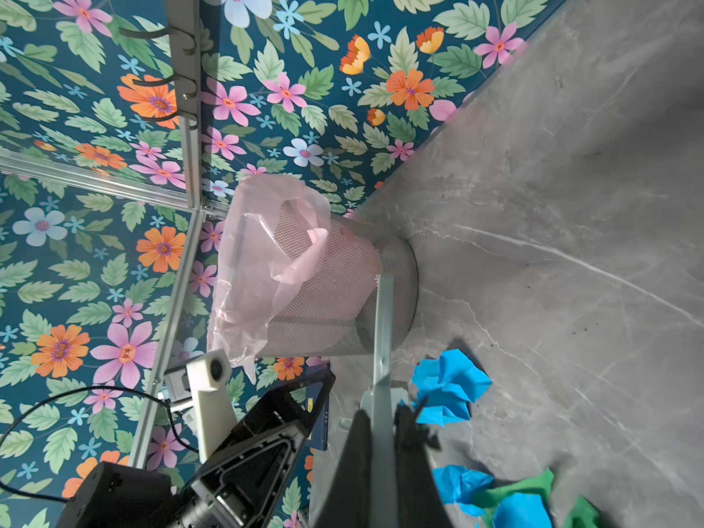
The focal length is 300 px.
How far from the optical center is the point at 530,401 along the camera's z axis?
28.2 centimetres

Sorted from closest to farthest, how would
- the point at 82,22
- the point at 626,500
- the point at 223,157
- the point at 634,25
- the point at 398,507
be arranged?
the point at 398,507
the point at 626,500
the point at 634,25
the point at 82,22
the point at 223,157

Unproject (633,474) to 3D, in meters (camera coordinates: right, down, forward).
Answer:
(0.206, 0.145, 0.203)

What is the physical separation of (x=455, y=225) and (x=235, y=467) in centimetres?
36.3

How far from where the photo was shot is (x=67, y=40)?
450 millimetres

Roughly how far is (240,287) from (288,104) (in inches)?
13.52

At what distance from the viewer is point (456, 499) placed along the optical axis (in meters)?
0.327

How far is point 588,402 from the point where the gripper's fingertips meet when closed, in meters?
0.246

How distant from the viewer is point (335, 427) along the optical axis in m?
0.692

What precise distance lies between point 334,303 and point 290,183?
0.555 feet

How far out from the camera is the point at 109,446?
0.714 m

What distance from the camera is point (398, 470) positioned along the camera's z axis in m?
0.069

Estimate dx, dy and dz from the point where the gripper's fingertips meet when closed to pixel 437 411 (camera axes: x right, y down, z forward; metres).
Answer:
(0.098, 0.117, 0.257)

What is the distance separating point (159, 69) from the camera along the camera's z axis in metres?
0.483

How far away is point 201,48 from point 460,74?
39.1cm

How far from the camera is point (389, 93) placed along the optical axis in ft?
1.584

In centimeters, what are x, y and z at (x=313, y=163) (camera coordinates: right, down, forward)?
(-8.3, -21.6, 67.8)

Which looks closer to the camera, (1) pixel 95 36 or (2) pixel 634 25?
(2) pixel 634 25

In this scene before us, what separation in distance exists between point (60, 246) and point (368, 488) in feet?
3.219

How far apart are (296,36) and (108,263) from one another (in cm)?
71.6

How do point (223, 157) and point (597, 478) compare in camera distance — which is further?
point (223, 157)

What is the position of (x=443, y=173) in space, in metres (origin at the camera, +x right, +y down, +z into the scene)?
(0.151, -0.140, 0.467)

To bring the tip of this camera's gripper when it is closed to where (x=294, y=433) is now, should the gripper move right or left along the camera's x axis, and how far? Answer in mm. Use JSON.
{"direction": "left", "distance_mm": 50}

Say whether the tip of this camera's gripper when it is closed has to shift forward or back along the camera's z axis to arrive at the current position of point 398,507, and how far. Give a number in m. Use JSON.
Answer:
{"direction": "back", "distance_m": 0.034}

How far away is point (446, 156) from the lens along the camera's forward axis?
468 mm

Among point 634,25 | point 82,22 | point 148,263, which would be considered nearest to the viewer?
point 634,25

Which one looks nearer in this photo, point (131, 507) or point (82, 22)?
point (131, 507)
